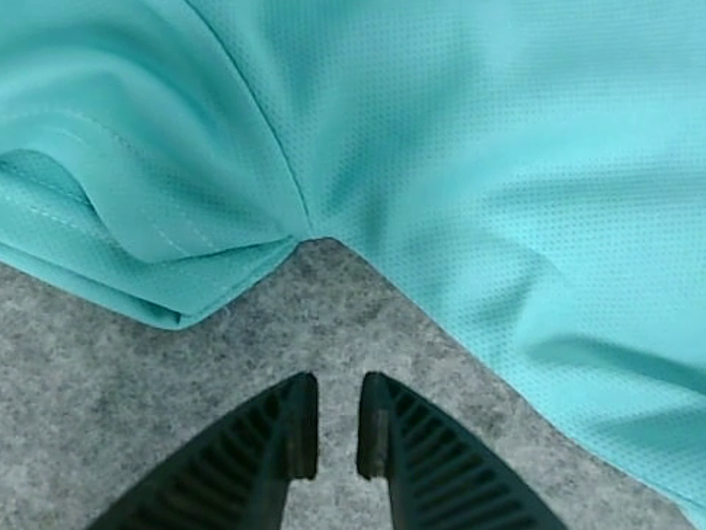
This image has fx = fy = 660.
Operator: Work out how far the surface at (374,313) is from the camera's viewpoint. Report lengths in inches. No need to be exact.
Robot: 7 inches
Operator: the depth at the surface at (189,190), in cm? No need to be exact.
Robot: 17 centimeters
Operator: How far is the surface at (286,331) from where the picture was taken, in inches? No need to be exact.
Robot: 7 inches
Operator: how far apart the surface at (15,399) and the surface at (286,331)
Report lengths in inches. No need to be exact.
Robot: 3 inches
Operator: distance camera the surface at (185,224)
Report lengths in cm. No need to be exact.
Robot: 18 centimeters
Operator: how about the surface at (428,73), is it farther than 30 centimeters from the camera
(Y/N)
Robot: N
